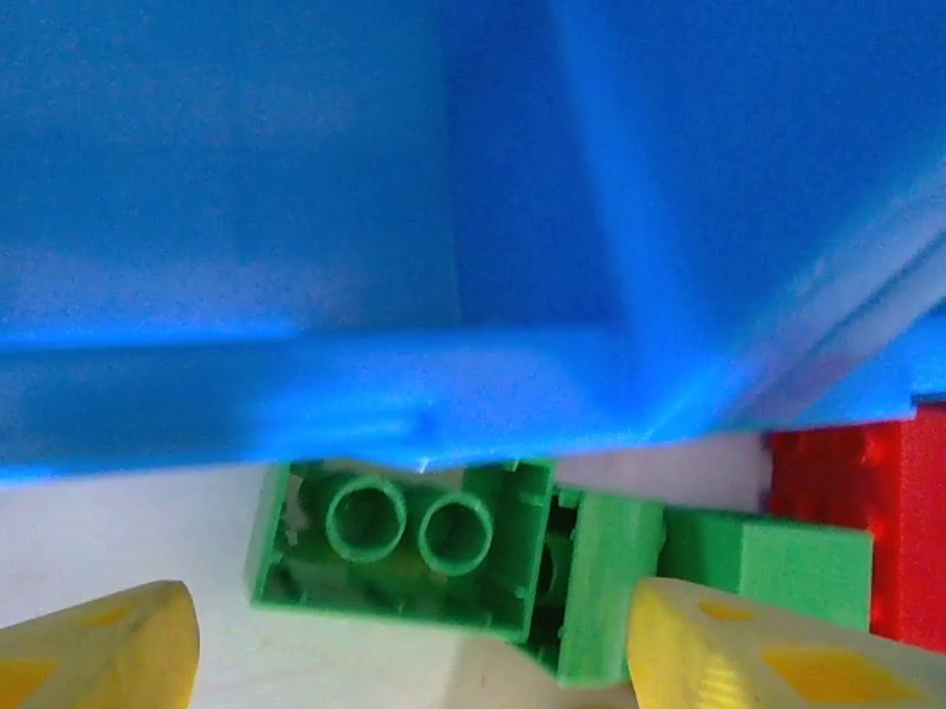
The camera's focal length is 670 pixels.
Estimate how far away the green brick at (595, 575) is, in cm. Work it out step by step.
Actual size ≈ 3.2 cm
Edge pixels: (572, 685), (613, 494)
Size in pixels = sqrt((613 - 572)^2 + (685 - 494)^2) = 195 px
Distance = focal length * actual size / size in pixels = 670 * 3.2 / 195 = 11.0 cm
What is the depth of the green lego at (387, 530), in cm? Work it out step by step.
Actual size ≈ 4.8 cm
Edge pixels: (259, 513), (540, 552)
Size in pixels = sqrt((540 - 259)^2 + (552 - 513)^2) = 284 px
Distance = focal length * actual size / size in pixels = 670 * 4.8 / 284 = 11.3 cm
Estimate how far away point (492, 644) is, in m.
0.14
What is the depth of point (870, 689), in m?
0.07
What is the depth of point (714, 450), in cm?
15.8
